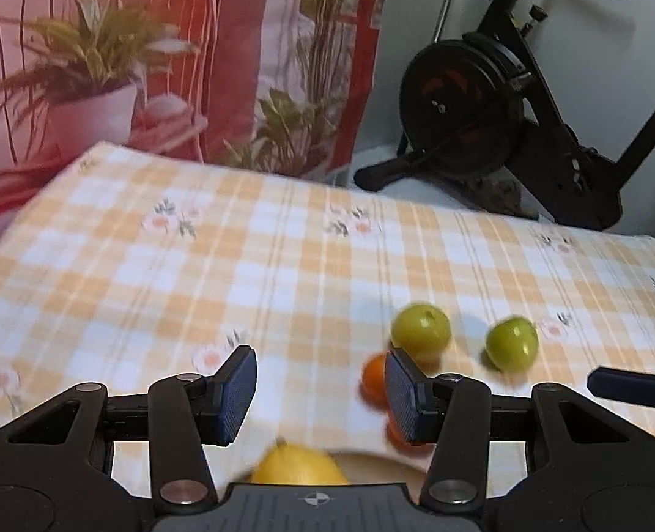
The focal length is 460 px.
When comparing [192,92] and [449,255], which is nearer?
[449,255]

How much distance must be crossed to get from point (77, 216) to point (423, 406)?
0.436m

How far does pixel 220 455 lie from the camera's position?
274 millimetres

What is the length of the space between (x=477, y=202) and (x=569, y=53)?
630 millimetres

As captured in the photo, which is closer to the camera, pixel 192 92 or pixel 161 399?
pixel 161 399

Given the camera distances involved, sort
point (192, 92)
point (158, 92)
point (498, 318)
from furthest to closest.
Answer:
point (192, 92) > point (158, 92) > point (498, 318)

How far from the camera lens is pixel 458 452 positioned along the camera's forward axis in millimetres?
72

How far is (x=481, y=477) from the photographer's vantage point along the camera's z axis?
0.064m

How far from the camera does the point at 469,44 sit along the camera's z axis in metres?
1.254

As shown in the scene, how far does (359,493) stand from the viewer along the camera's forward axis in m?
0.062

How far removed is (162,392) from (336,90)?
3.187ft

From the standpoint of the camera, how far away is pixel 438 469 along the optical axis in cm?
6.8

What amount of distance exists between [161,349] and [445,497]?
30.6 centimetres

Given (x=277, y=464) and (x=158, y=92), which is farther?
(x=158, y=92)

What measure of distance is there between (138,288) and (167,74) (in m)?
0.394

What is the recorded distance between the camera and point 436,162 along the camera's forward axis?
1.533 metres

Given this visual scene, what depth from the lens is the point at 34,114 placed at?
1.528 ft

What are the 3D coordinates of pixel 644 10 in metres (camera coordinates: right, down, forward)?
(0.995, -0.780, 0.997)

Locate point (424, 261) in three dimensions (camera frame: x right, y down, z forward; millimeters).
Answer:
(99, -4, 465)

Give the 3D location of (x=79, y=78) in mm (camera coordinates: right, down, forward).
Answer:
(-320, -240, 491)

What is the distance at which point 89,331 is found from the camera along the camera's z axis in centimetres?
32.4

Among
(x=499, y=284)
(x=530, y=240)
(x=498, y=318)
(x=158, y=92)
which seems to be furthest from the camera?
(x=158, y=92)

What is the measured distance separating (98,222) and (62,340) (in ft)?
0.508
